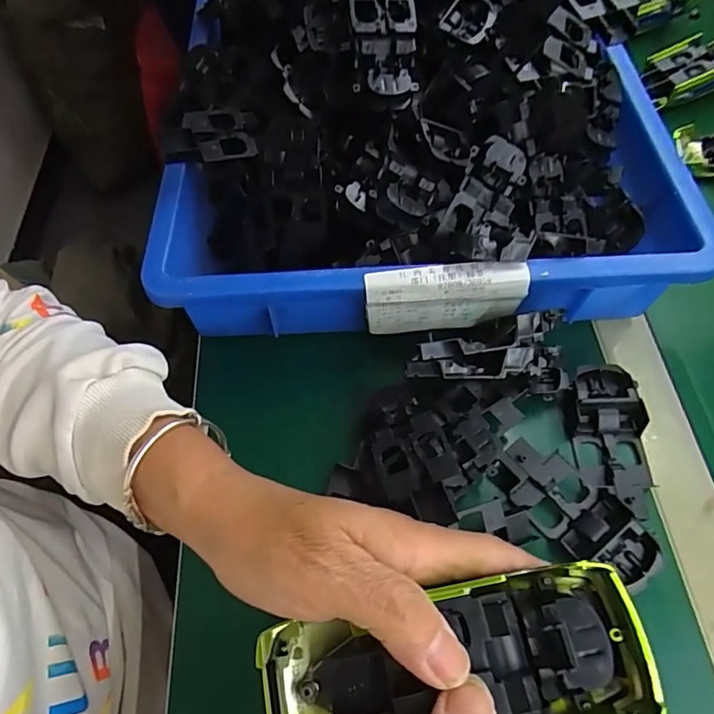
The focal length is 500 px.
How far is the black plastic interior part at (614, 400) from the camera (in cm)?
34.1
